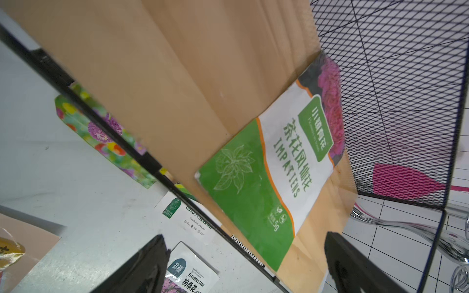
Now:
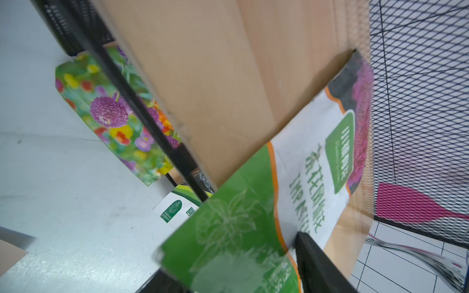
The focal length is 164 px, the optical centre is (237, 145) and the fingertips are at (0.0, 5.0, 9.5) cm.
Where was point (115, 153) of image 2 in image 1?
[115, 164]
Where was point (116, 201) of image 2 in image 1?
[126, 195]
